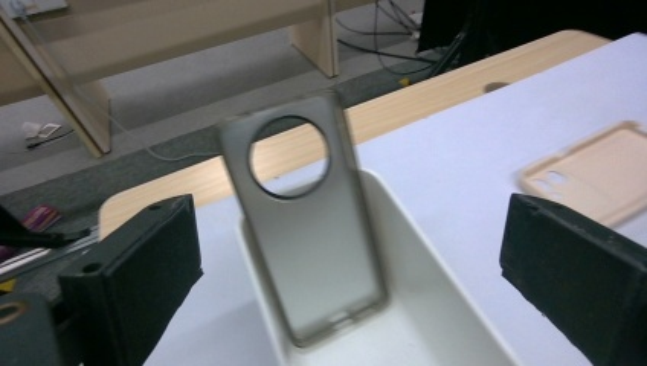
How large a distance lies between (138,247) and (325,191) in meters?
0.159

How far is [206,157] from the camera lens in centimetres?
146.5

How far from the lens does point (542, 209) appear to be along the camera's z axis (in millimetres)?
80

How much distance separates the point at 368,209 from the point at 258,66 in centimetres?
197.9

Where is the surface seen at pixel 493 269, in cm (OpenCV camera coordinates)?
(13.9, 7.0, 26.8)

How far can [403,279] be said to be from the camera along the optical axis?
0.739 feet

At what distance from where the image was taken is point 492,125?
39.2cm

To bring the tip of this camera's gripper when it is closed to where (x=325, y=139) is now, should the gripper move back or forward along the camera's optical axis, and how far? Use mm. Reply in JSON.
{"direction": "forward", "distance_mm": 97}

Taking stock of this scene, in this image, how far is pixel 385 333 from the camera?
0.239 metres

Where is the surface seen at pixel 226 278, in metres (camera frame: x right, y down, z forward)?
(-0.084, 0.083, 0.288)

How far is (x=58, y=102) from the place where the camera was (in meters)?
1.328

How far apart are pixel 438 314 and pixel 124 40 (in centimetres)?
155.2

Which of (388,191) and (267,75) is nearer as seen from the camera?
(388,191)

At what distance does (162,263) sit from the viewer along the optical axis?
74 millimetres

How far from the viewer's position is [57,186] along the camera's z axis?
4.681 feet

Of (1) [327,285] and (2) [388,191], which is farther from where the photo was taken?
(1) [327,285]

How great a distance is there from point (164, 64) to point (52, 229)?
4.264 ft

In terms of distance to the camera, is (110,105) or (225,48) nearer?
(110,105)

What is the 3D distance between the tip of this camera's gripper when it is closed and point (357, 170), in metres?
0.110

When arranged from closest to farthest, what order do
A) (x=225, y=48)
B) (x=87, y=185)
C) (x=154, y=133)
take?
(x=87, y=185) < (x=154, y=133) < (x=225, y=48)

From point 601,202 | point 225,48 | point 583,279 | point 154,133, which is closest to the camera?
point 583,279

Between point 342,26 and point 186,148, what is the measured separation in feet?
4.441

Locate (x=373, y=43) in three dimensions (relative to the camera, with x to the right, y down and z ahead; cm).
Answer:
(30.6, -85.4, 201.5)

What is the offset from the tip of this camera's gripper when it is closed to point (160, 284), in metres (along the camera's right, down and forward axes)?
(-0.045, 0.015, -0.041)

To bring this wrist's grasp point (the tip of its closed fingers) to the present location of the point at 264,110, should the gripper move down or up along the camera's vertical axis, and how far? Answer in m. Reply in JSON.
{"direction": "up", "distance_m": 0.050}

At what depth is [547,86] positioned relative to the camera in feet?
1.432

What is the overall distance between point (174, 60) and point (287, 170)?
216.6cm
